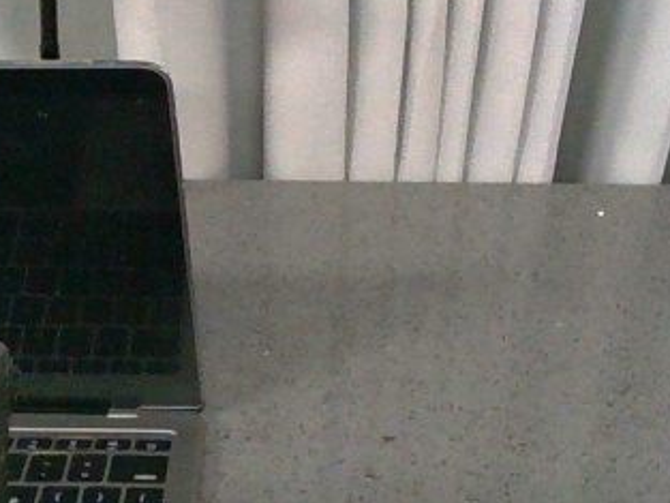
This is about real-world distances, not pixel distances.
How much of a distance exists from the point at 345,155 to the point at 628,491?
0.988 ft

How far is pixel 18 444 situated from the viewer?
0.406 meters

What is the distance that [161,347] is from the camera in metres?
0.389

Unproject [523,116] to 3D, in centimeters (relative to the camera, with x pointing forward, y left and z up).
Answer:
(60.5, -13.2, 9.6)

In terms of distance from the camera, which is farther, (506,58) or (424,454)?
(506,58)

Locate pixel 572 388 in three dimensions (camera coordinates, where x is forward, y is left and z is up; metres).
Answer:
(0.465, -0.124, -0.071)

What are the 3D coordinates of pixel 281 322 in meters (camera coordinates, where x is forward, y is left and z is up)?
(0.497, 0.031, -0.040)

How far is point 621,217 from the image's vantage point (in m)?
0.599

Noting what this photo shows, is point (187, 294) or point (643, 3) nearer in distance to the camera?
point (187, 294)

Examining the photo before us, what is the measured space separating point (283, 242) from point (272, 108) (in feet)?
0.335

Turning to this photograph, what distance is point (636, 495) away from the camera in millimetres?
411

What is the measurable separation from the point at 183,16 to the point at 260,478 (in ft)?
0.989

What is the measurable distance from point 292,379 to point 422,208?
0.618 feet

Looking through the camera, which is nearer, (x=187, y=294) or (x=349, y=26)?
(x=187, y=294)

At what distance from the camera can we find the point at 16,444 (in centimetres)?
40.5

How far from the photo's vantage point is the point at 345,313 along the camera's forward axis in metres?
0.505

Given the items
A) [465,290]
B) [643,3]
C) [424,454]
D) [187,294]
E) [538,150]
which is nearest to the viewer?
[187,294]

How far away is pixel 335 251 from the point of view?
55.5 centimetres

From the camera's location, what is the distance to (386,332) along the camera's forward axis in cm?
49.4

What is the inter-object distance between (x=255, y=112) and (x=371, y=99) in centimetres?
9.0

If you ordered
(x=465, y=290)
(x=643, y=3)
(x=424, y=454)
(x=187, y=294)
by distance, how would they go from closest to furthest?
(x=187, y=294)
(x=424, y=454)
(x=465, y=290)
(x=643, y=3)

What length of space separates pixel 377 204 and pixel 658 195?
20.3 centimetres

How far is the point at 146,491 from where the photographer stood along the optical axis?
0.387 m
